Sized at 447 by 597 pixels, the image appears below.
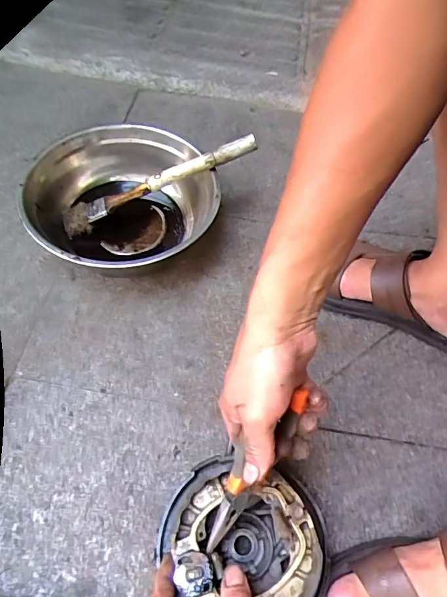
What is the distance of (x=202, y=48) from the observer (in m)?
0.850

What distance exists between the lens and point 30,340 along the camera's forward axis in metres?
0.509

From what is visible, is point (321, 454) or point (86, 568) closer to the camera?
point (86, 568)

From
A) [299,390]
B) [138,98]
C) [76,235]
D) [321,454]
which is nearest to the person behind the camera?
[299,390]

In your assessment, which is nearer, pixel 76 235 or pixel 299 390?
pixel 299 390

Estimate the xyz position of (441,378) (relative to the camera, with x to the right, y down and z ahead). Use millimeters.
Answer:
(259, 95, 506)

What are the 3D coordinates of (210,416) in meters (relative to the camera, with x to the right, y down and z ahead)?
(-0.014, 0.133, 0.484)

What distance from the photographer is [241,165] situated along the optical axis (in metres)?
0.682

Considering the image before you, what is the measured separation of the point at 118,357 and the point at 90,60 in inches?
22.34

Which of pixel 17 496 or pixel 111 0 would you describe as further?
pixel 111 0

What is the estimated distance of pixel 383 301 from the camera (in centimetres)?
49.7

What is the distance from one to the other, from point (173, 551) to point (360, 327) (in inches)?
13.35

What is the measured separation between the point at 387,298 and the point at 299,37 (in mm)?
711

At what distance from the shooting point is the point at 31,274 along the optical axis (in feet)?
1.837

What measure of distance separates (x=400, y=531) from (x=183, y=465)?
0.742ft

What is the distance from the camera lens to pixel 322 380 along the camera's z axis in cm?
51.4

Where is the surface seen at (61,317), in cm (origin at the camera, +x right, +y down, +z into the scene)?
(-20.3, 2.3, 53.3)

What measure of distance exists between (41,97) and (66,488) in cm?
63.5

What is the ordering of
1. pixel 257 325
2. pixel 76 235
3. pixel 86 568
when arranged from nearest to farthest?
pixel 257 325, pixel 86 568, pixel 76 235

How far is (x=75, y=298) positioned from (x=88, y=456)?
7.83 inches

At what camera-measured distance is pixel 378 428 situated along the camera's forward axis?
48.0cm

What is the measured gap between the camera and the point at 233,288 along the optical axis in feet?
1.877

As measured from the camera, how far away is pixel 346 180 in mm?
276
